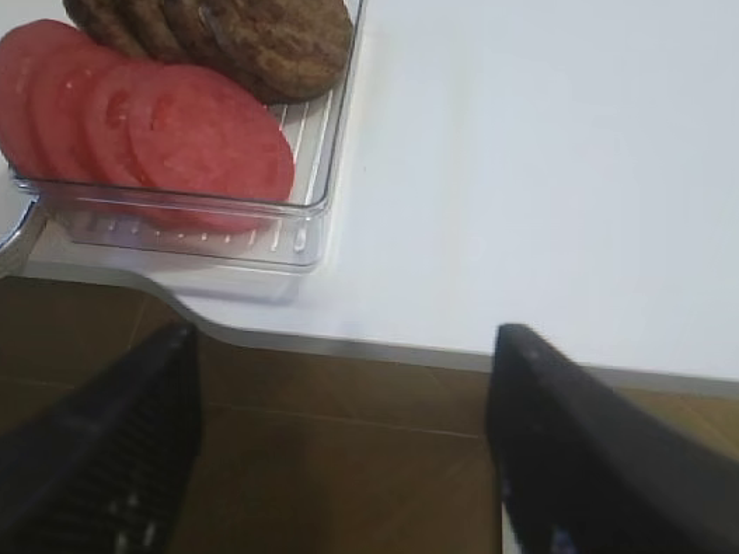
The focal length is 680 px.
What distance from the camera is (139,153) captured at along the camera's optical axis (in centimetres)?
27.4

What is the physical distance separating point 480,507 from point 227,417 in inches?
15.56

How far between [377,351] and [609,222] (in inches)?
5.00

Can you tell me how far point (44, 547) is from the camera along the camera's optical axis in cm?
6.1

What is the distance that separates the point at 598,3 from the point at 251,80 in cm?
21.9

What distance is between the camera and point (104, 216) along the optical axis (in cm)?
29.9

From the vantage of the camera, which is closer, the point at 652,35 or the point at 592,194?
the point at 592,194

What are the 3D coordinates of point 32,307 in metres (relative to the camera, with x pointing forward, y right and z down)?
(1.168, -0.577, 0.052)

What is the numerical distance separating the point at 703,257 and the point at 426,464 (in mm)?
775

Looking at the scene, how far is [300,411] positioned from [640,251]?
82.1 cm

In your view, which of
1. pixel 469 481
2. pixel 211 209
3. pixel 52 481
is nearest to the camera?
pixel 52 481

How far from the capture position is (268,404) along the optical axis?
42.40 inches

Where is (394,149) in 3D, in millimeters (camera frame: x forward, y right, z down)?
(343, 13, -65)

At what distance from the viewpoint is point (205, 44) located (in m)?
0.311

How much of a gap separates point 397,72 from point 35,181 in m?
0.196

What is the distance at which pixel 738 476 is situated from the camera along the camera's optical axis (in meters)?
0.075

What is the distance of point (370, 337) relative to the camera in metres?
0.293

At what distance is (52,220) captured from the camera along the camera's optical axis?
0.308 metres

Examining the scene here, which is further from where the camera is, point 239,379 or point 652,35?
point 239,379

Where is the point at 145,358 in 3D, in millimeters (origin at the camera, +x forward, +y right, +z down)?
(99, -32, 12)

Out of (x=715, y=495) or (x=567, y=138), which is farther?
(x=567, y=138)

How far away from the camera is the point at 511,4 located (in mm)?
401

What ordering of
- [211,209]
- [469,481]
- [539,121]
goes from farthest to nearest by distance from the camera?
1. [469,481]
2. [539,121]
3. [211,209]
